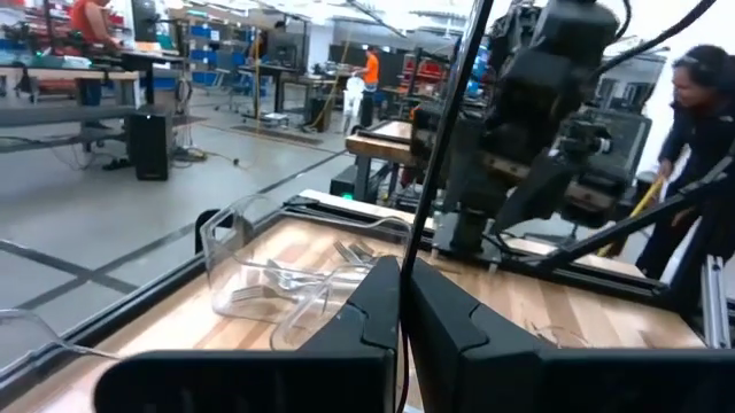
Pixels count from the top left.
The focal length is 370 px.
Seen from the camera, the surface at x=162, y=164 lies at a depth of 334 centimeters.
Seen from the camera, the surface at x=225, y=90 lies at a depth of 577 centimeters.
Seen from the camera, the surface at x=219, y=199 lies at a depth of 309 centimeters.
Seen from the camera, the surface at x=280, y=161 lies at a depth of 435 centimeters.
